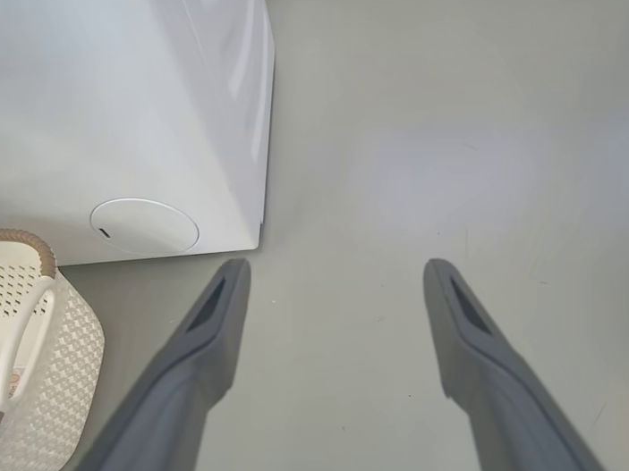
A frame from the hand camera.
farther-by the point at (446, 167) vs the washing machine at (107, 59) (cm)	25.5
the point at (89, 280) observed depth (cm)	52.6
line length the point at (446, 167) to the washing machine at (107, 59) (cm)	40.0
more distant of the point at (605, 278) / the point at (587, 9)	point at (587, 9)
